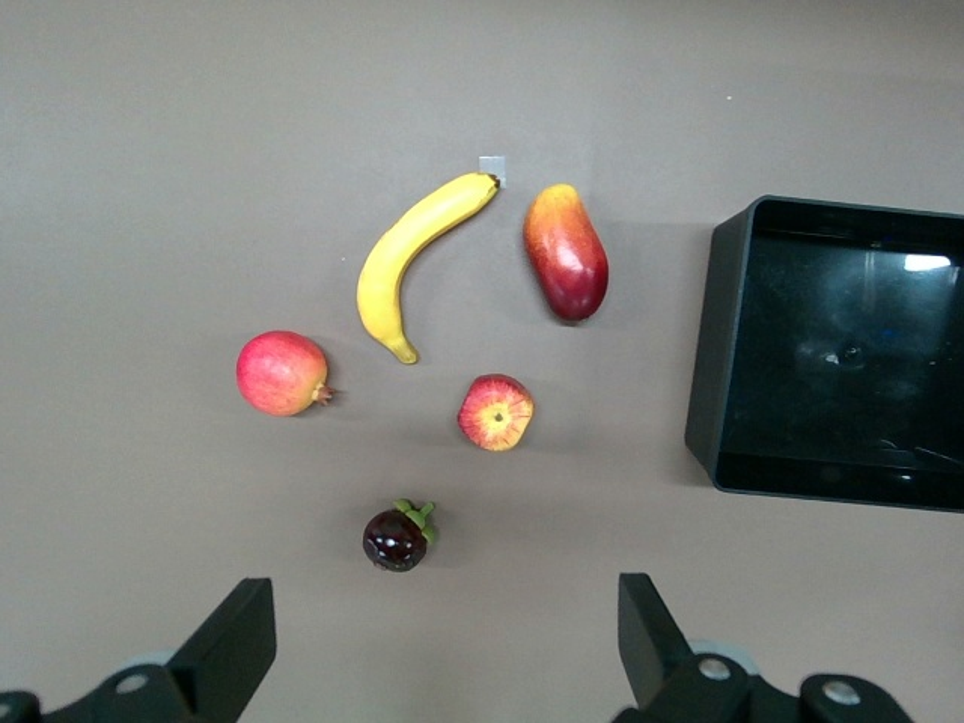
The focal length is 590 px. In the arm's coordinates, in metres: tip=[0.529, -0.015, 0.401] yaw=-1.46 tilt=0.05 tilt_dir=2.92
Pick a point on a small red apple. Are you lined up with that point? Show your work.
Small red apple: pixel (497, 410)
Going straight down, the gripper lands at: (482, 382)
Error right in the picture ≈ 0.014 m
Error up in the picture ≈ -0.023 m
Picture right, in the arm's axes = (cos(yaw), sin(yaw)) = (cos(-1.46), sin(-1.46)) = (0.111, -0.994)
Picture up, in the arm's axes = (-sin(yaw), cos(yaw)) = (0.994, 0.111)
Move = error right * picture right + error up * picture up = 0.014 * (0.111, -0.994) + (-0.023) * (0.994, 0.111) = (-0.021, -0.016) m
Goal = tip + move = (0.529, -0.015) + (-0.021, -0.016) = (0.508, -0.031) m
Distance to move = sqrt((-0.021)^2 + (-0.016)^2) = 0.026 m
Lined up (within 0.02 m)? 0.026 >= 0.02, so no
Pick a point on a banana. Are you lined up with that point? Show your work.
Banana: pixel (463, 196)
Going straight down, the gripper lands at: (482, 382)
Error right in the picture ≈ -0.013 m
Error up in the picture ≈ 0.164 m
Picture right, in the arm's axes = (cos(yaw), sin(yaw)) = (cos(-1.46), sin(-1.46)) = (0.111, -0.994)
Picture up, in the arm's axes = (-sin(yaw), cos(yaw)) = (0.994, 0.111)
Move = error right * picture right + error up * picture up = -0.013 * (0.111, -0.994) + 0.164 * (0.994, 0.111) = (0.162, 0.031) m
Goal = tip + move = (0.529, -0.015) + (0.162, 0.031) = (0.691, 0.016) m
Distance to move = sqrt(0.162^2 + 0.031^2) = 0.165 m
Lined up (within 0.02 m)? 0.165 >= 0.02, so no
